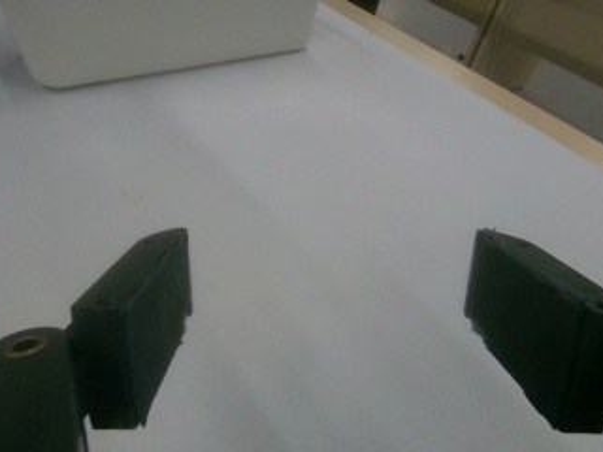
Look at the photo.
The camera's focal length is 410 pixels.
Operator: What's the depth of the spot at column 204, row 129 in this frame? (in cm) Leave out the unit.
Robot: 31.0
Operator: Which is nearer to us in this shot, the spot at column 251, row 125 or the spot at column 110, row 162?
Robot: spot at column 110, row 162
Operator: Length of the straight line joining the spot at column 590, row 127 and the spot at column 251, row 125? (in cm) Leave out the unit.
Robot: 219.5
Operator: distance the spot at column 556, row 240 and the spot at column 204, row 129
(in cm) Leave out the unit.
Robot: 26.2
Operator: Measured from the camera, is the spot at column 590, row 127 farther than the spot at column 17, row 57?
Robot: Yes
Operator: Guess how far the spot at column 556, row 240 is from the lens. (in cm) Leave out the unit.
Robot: 28.0
